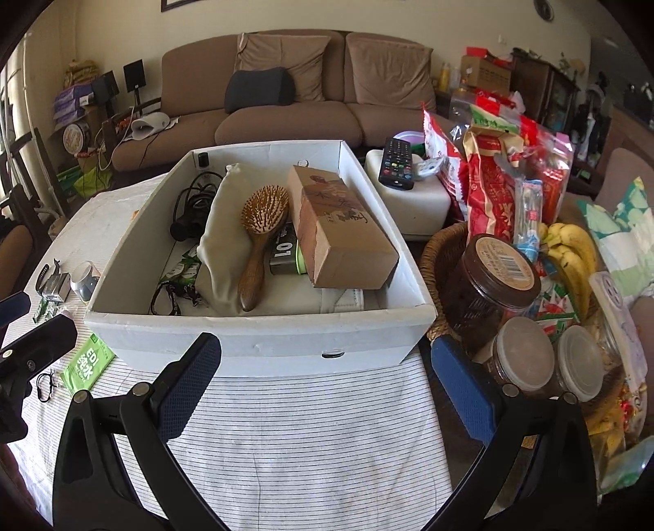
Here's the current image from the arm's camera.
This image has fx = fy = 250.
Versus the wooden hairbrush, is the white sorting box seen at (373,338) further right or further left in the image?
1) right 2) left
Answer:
1
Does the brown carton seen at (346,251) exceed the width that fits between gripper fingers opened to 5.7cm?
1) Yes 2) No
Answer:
1
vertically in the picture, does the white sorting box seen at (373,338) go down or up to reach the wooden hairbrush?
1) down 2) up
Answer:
2
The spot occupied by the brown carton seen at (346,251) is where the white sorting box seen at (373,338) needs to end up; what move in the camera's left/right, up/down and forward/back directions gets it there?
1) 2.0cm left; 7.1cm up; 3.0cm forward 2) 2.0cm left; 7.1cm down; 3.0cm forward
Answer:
1
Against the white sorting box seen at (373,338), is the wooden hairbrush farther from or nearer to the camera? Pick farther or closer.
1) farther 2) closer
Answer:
1
